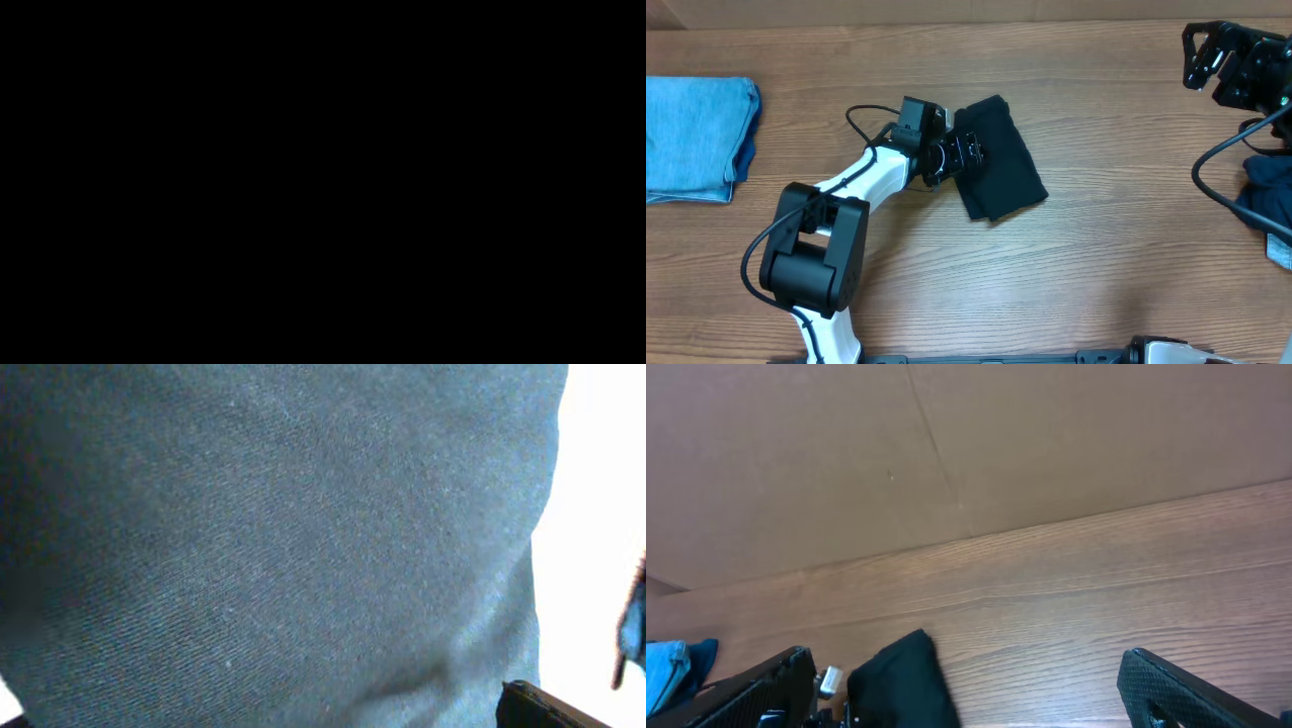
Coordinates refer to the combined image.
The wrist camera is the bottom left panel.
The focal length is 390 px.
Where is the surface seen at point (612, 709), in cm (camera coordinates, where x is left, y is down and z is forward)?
(-40.0, 22.6, 54.1)

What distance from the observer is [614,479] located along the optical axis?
34.0 cm

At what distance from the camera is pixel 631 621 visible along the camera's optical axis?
47.8cm

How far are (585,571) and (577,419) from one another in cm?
13.9

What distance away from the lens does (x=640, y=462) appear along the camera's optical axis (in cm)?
38.7

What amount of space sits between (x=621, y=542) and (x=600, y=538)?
76mm

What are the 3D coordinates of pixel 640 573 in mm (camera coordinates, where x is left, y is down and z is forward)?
(-398, 35, 495)

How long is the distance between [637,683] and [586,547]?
0.330 m

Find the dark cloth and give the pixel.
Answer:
[255,542]

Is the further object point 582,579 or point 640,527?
point 640,527

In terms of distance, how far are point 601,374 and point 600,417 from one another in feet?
0.096

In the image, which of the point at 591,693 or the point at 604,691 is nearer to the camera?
the point at 591,693

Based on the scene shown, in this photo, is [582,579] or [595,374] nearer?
[595,374]

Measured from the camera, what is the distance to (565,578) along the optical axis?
30.6 centimetres

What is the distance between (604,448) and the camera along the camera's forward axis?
30.7cm

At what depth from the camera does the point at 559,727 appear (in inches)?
2.86

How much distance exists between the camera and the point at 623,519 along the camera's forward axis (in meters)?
0.386

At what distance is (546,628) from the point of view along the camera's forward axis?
0.978ft
